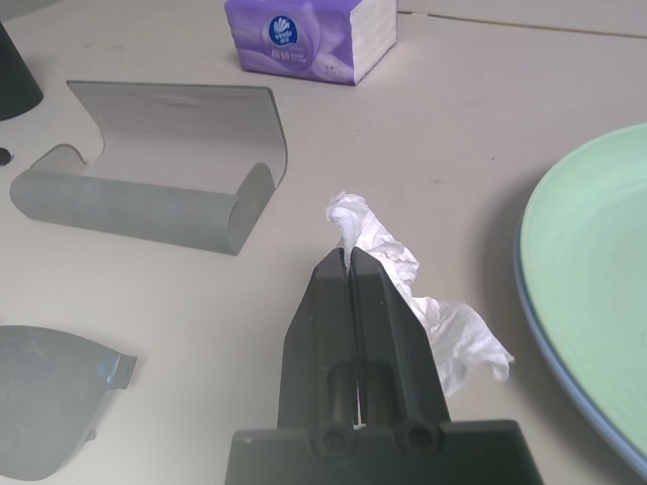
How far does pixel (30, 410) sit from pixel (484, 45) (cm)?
41.5
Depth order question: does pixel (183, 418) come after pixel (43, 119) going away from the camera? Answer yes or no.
no
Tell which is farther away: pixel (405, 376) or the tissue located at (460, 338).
tissue located at (460, 338)
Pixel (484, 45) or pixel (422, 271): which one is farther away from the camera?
pixel (484, 45)
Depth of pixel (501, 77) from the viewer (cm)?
31.8
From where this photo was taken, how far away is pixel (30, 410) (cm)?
15.0
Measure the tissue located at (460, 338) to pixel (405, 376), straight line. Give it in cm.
5.9
